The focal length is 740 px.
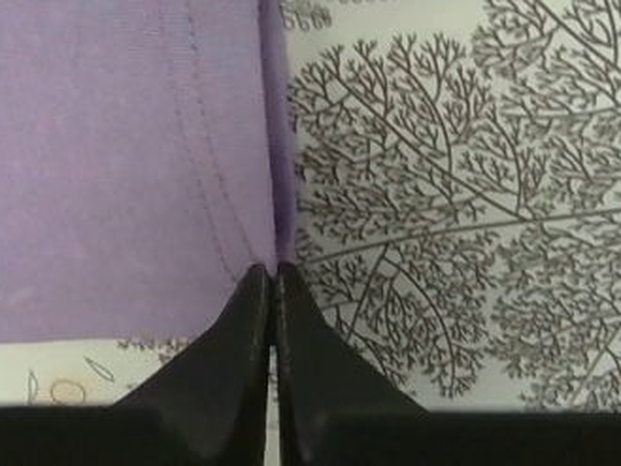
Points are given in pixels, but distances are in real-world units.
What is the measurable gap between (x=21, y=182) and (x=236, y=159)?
0.045 meters

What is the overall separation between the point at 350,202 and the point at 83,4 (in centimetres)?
6.3

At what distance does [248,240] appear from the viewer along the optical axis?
0.498 ft

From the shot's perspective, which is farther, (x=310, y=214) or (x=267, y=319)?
(x=310, y=214)

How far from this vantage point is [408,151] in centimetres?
14.1

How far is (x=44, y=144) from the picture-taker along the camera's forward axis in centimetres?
14.5

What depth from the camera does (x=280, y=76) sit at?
137 mm

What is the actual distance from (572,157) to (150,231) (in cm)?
8.4

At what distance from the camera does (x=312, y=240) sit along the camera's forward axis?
15.1 cm

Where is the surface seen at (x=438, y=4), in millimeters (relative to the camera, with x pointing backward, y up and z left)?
(-129, 40, -23)

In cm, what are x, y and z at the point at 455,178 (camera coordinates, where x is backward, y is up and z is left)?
(-14.3, 1.1, -2.8)

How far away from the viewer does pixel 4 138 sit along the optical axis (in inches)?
5.69

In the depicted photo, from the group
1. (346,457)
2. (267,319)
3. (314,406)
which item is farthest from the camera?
(267,319)

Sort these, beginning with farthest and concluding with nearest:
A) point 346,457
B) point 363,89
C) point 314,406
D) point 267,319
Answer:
point 363,89 → point 267,319 → point 314,406 → point 346,457

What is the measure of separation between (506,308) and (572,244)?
1.9cm

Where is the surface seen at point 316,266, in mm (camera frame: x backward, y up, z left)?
(-153, -7, -1)

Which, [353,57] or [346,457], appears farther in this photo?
[353,57]

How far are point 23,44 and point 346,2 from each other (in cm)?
6.1

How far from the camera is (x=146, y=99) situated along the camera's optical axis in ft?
0.457

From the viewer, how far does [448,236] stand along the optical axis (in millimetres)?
148

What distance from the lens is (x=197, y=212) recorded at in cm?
14.9

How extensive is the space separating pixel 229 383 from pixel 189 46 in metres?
0.071

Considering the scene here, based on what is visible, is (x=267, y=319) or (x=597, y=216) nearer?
(x=267, y=319)
